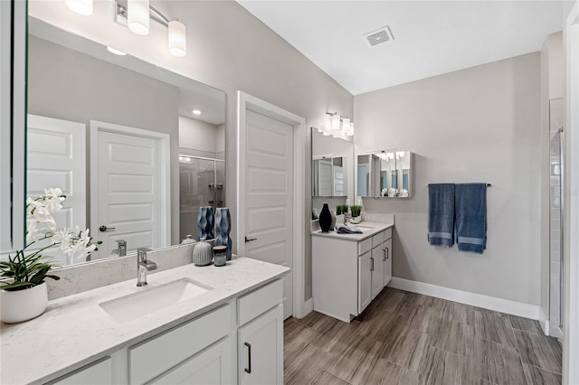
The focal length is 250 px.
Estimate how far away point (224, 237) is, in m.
1.667
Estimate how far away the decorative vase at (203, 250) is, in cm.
155.1
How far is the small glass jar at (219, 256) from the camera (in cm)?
156.3
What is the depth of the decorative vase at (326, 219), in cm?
275.8
